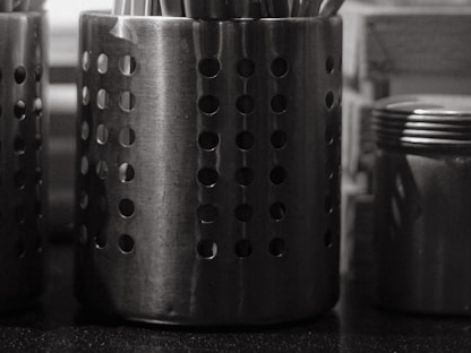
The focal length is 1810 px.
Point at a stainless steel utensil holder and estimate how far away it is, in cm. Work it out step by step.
Pixel: (208, 170)
Edges: (206, 324), (211, 23)
Apparent size = sqrt((211 - 206)^2 + (324 - 23)^2) = 301 px
Actual size: about 13.6 cm
Distance from the camera = focal length * actual size / apparent size = 1810 * 13.6 / 301 = 81.8 cm
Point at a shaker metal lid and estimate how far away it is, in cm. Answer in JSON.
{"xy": [446, 121], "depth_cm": 84.6}
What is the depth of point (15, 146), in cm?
84.5
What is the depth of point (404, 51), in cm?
92.7
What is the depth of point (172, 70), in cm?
81.5
